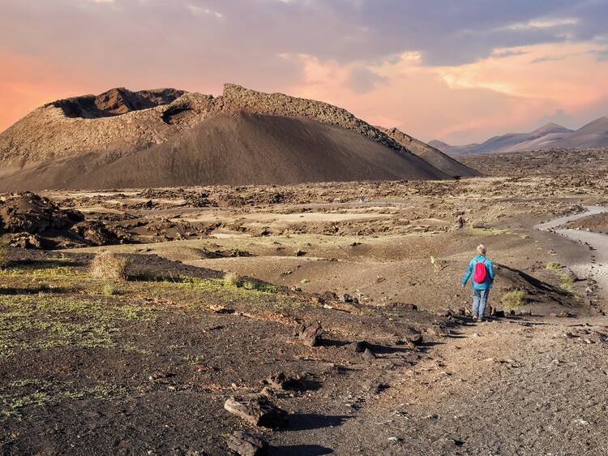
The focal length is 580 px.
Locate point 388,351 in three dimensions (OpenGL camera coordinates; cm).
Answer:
(139, -203, -948)

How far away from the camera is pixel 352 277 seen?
66.5 ft

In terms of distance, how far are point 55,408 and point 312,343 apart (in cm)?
427

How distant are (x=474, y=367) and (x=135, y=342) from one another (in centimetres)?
494

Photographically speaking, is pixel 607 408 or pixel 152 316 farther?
pixel 152 316

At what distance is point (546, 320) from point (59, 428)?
36.7 feet

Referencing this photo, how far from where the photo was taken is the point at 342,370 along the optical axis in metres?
8.23

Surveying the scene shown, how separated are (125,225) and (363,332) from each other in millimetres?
36038

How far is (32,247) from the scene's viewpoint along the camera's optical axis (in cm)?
2822

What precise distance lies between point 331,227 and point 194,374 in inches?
1363

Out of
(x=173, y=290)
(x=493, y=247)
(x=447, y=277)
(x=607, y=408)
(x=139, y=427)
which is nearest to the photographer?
(x=139, y=427)

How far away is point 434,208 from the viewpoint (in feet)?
171

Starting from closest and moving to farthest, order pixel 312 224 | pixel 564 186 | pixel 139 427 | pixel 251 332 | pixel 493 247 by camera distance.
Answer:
pixel 139 427, pixel 251 332, pixel 493 247, pixel 312 224, pixel 564 186

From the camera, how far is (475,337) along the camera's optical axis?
10.4 meters

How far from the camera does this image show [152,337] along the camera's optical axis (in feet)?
28.7

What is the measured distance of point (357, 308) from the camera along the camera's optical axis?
13039 mm

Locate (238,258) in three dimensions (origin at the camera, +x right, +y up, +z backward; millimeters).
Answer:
(-2784, -1297, -24672)

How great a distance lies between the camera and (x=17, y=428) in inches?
204

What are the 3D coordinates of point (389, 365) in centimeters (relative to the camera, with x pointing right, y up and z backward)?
(127, -205, -862)

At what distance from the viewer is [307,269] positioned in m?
22.1

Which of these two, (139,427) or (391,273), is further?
(391,273)

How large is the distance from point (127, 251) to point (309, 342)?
21396 millimetres

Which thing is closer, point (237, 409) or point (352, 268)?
point (237, 409)
